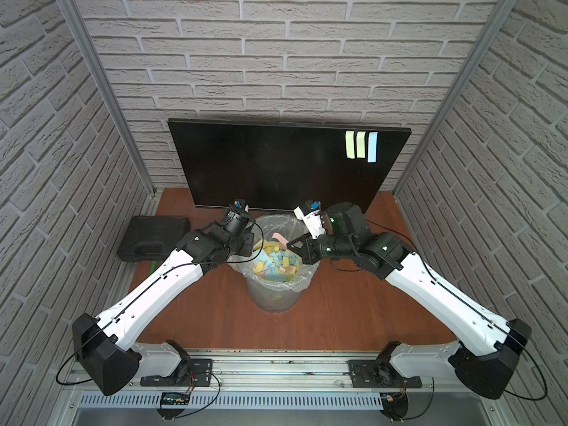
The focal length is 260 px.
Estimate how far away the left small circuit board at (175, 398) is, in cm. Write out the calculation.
Physical size ≈ 8.9 cm
Edge pixels: (160, 398), (190, 398)
Apparent size = 190 - 160 = 30 px
Depth = focal length · physical size / apparent size = 260 · 8.9 / 30 = 77.1 cm
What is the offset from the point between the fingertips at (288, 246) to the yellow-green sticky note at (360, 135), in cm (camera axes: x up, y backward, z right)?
28.6, 5.0, 17.9
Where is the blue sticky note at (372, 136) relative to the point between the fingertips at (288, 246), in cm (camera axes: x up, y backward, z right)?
28.3, 5.6, 20.7
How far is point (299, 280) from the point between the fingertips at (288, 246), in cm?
9.7
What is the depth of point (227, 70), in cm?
84.7
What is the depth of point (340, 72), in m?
0.85
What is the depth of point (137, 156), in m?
1.09
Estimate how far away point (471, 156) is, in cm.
82.5
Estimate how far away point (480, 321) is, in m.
0.41
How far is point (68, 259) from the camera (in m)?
0.73
